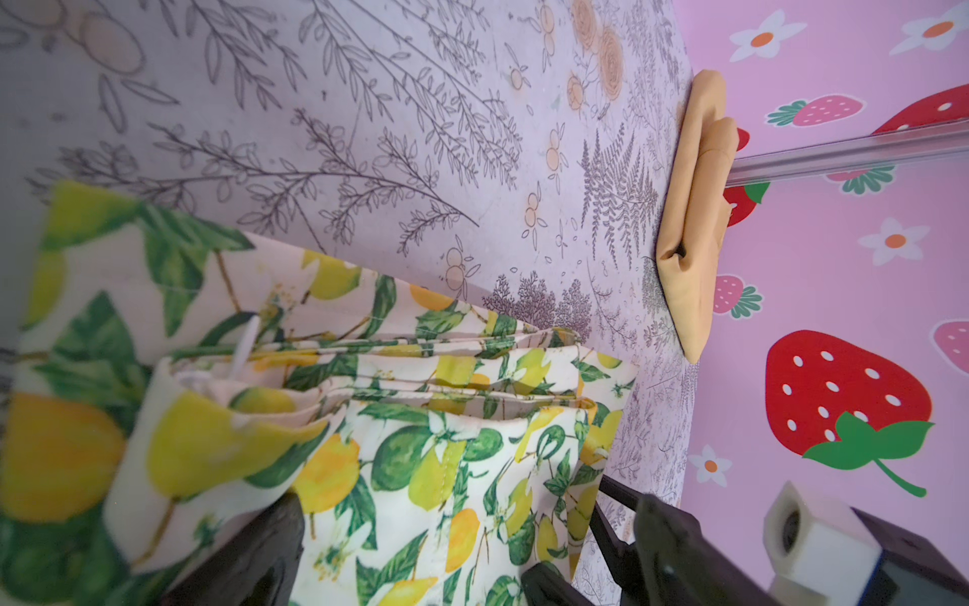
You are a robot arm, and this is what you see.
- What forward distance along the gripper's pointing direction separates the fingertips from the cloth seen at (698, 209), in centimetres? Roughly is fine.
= 27
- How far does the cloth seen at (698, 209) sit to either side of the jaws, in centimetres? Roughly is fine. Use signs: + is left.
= -22
